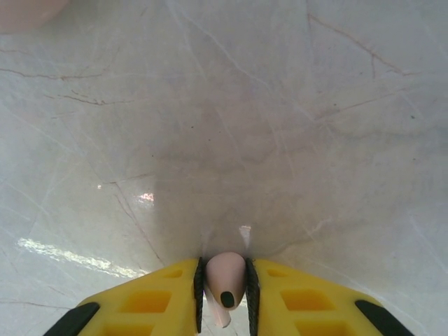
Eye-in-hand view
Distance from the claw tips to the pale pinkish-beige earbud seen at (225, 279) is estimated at 1 centimetre.
